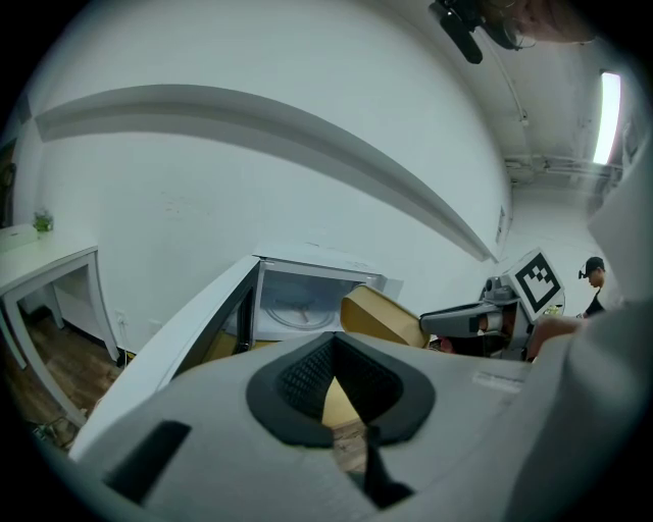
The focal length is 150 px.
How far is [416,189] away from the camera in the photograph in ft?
2.793

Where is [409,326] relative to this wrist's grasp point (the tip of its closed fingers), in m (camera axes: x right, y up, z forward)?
(0.113, -0.049, 0.098)

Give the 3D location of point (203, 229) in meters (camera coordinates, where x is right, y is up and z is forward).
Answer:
(-0.553, 0.131, 0.555)

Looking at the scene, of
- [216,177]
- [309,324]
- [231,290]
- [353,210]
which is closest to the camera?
[231,290]

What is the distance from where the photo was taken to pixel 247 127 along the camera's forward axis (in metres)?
0.514

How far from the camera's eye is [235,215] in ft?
1.953

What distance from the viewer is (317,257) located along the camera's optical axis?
0.478m

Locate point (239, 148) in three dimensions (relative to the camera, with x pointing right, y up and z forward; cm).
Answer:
(-39.9, 49.1, 53.0)

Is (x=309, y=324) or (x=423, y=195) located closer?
(x=309, y=324)

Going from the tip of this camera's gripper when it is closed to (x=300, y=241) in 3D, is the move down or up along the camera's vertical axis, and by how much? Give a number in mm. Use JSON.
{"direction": "up", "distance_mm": 143}

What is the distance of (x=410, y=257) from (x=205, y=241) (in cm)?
123.2

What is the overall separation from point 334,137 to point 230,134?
47.1 cm

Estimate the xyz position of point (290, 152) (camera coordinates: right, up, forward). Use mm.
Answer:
(-184, 497, 614)

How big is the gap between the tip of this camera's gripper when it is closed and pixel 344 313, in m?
0.195

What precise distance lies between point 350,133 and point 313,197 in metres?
0.331

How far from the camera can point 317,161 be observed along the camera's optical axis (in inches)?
26.33

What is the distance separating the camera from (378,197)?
2.722 ft

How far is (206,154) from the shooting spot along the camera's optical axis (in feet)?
1.581

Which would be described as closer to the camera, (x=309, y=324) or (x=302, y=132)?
(x=309, y=324)

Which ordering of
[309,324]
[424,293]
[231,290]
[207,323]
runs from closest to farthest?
[207,323] → [231,290] → [309,324] → [424,293]

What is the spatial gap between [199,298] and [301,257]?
29.5cm

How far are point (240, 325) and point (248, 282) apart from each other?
125mm

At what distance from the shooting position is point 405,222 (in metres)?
0.948

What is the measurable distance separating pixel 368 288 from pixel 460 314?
0.157 meters

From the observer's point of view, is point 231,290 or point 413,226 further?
point 413,226

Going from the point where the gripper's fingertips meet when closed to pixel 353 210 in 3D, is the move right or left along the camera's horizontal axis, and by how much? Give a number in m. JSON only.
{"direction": "right", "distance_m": 0.117}

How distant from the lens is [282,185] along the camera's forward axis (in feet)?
2.101
